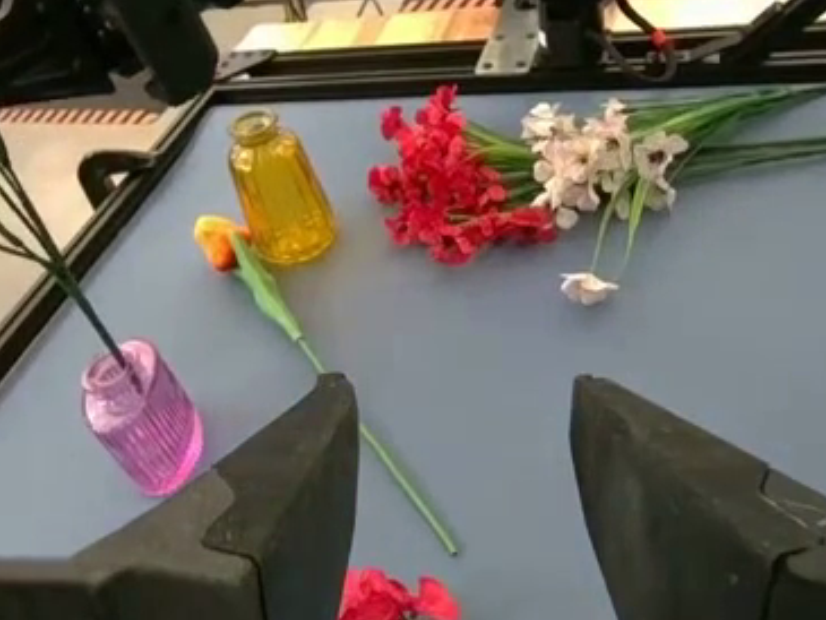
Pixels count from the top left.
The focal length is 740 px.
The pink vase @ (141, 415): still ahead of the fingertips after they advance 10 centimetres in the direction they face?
Yes

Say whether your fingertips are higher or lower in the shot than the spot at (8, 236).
Lower

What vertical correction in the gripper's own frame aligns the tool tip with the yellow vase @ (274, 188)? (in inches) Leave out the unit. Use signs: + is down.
2.5

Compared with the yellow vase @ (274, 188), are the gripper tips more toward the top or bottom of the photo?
Bottom

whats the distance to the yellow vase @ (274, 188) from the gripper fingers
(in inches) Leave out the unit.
16.9

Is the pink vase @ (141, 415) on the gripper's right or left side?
left

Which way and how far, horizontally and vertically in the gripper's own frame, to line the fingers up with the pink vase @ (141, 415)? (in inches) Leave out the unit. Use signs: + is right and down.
[-6.0, 6.0]

